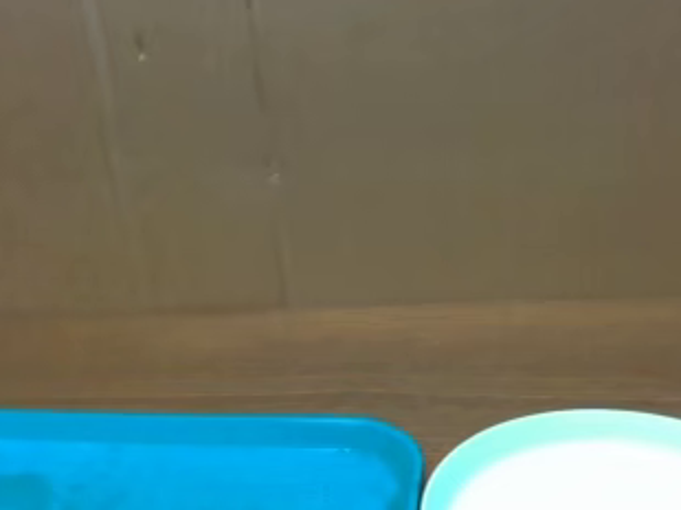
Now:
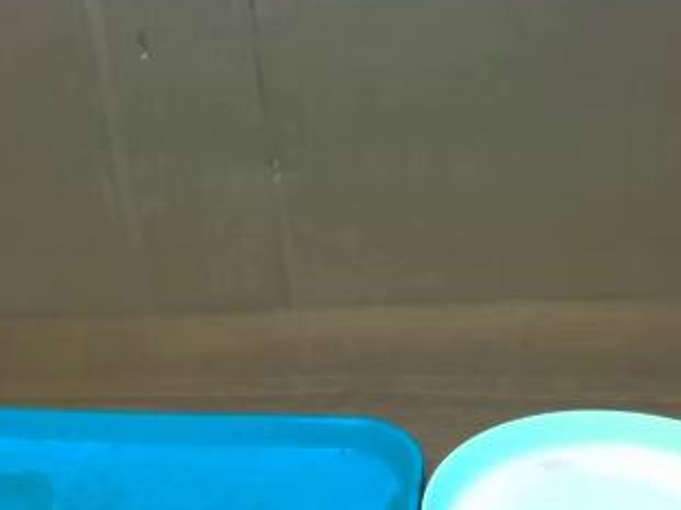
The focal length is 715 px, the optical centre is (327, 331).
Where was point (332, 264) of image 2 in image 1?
[331, 264]
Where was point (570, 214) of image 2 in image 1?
[569, 213]
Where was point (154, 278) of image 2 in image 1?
[153, 278]
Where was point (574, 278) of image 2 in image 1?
[573, 277]
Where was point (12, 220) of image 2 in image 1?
[10, 222]
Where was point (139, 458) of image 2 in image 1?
[138, 459]
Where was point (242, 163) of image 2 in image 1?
[241, 163]
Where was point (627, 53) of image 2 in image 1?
[625, 52]
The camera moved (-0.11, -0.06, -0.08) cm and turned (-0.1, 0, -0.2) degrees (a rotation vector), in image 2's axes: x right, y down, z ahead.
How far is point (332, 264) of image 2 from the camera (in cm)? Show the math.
In image 1: (331, 264)
Lens distortion: small
Without the rotation = (331, 264) rotated by (0.1, 0, 0.2) degrees = (331, 263)
Parallax in x = 331 - 332 = -1 px, too small to triangulate
Depth by eye ≈ 64.0 cm
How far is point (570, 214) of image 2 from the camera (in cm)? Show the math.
In image 1: (569, 213)
Lens distortion: small
Without the rotation = (569, 213) rotated by (0.1, 0, 0.2) degrees = (569, 213)
Parallax in x = 569 - 570 = -1 px, too small to triangulate
Depth by eye ≈ 58.2 cm
